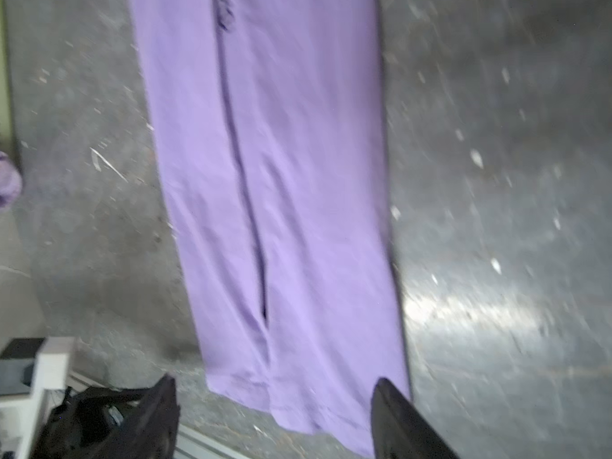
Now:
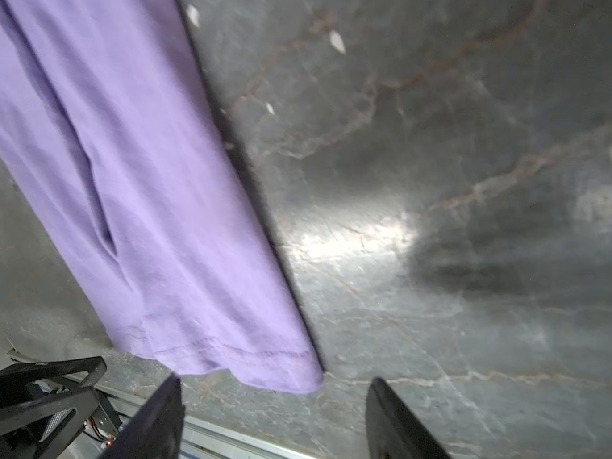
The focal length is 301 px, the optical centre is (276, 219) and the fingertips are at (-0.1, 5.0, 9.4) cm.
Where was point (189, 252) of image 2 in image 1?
[329, 342]
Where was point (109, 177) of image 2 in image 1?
[279, 274]
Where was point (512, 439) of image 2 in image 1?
out of view
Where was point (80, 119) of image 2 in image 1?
[271, 232]
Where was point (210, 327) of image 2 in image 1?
[323, 398]
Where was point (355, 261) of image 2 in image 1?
[470, 386]
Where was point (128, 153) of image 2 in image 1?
[305, 265]
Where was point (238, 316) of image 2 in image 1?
[360, 398]
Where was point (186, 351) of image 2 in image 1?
[300, 412]
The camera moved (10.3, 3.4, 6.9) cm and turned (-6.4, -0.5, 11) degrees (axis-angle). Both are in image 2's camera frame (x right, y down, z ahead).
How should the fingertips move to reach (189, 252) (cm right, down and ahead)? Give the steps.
In image 1: (329, 342)
Lens distortion: small
Without the rotation = (329, 342) rotated by (6.4, 0.5, -11) degrees = (348, 293)
Parallax in x = 348 - 189 = 159 px
Pixels from centre = 348 - 276 = 72 px
Depth = (focal length × move right - pixels from centre × move ahead) / parallax = (301 × 10.3 - 72 × 6.9) / 159 = (3100.3 - 496.8) / 159 = 2603.5 / 159 = 16.4 cm
Right of the camera = (x - centre x) × depth / focal length = (189 - 276) × 16.4 / 301 = -4.7 cm
Down from the camera = (y - centre y) × depth / focal length = (252 - 219) × 16.4 / 301 = 1.8 cm
Offset = (right, down, depth) - fingertips = (-4.7, 1.8, 16.4) - (-0.1, 5.0, 9.4) = (-4.6, -3.2, 7.0) cm
Would closing now pinch that exact spot? no
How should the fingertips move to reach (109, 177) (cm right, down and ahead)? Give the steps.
In image 1: (279, 274)
Lens distortion: small
Without the rotation = (279, 274) rotated by (6.4, 0.5, -11) degrees = (289, 238)
Parallax in x = 289 - 109 = 180 px
Pixels from centre = 289 - 276 = 13 px
Depth = (focal length × move right - pixels from centre × move ahead) / parallax = (301 × 10.3 - 13 × 6.9) / 180 = (3100.3 - 89.7) / 180 = 3010.6 / 180 = 16.7 cm
Right of the camera = (x - centre x) × depth / focal length = (109 - 276) × 16.7 / 301 = -9.3 cm
Down from the camera = (y - centre y) × depth / focal length = (177 - 219) × 16.7 / 301 = -2.3 cm
Offset = (right, down, depth) - fingertips = (-9.3, -2.3, 16.7) - (-0.1, 5.0, 9.4) = (-9.2, -7.3, 7.3) cm
Would closing now pinch that exact spot? no
